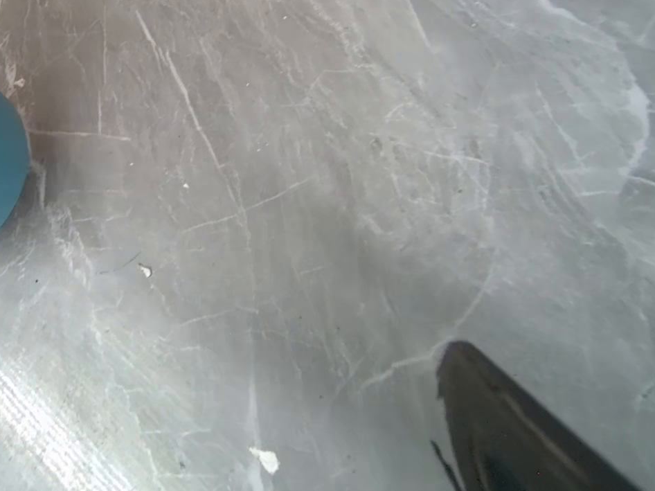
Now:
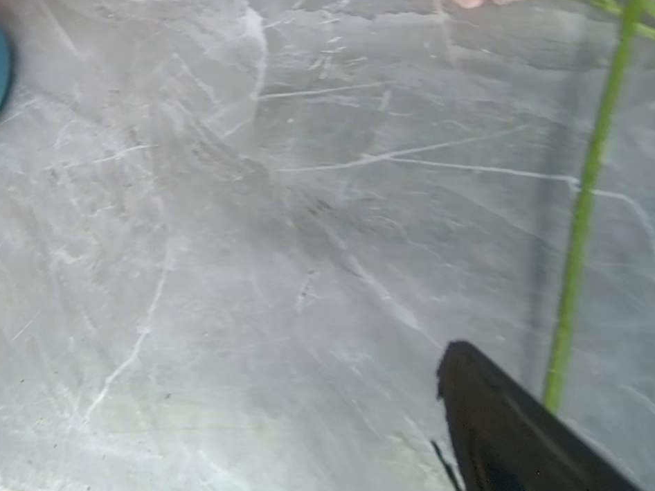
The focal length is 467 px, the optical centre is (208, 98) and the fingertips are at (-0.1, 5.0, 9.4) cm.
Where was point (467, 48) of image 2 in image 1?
out of view
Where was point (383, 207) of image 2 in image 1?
out of view
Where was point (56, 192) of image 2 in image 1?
[376, 160]
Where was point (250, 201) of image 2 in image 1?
[598, 272]
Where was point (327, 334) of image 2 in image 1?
out of view
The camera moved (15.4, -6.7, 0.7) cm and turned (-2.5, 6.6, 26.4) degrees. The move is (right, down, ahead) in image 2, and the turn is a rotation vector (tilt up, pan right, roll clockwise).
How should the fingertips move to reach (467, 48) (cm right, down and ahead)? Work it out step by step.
Match in image 1: out of view, so can't triangulate
Depth ≈ 24.1 cm
Right of the camera ≈ 13.4 cm
Down from the camera ≈ -2.4 cm
From the fingertips = (right, down, depth) - fingertips = (13.4, -2.4, 24.1) - (-0.1, 5.0, 9.4) = (13.5, -7.4, 14.7) cm
Is that point where the fingertips would close? no
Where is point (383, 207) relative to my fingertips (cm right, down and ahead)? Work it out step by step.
Match in image 1: out of view, so can't triangulate
Depth ≈ 22.7 cm
Right of the camera ≈ 8.6 cm
Down from the camera ≈ 5.0 cm
From the fingertips = (right, down, depth) - fingertips = (8.6, 5.0, 22.7) - (-0.1, 5.0, 9.4) = (8.7, 0.0, 13.3) cm
Is that point where the fingertips would close? no
